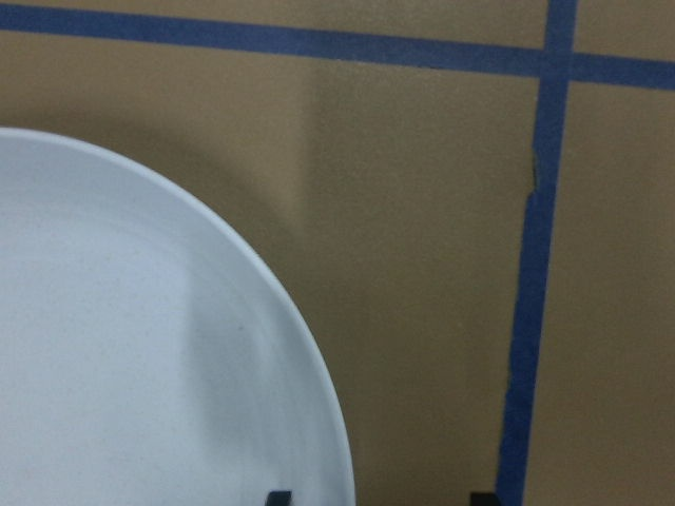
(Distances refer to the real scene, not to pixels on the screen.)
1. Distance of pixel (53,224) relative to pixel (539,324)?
Approximately 16.7 centimeters.
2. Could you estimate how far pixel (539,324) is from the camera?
Maybe 16.7 centimeters.
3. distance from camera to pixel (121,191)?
It's 15.2 centimeters away.
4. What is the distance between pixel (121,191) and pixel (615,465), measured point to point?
Straight line: 18.6 centimeters.
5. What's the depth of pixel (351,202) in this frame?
That's 17.1 centimeters.
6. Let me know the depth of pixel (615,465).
Its depth is about 16.6 centimeters.
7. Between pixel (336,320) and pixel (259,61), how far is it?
It comes to 9.6 centimeters.
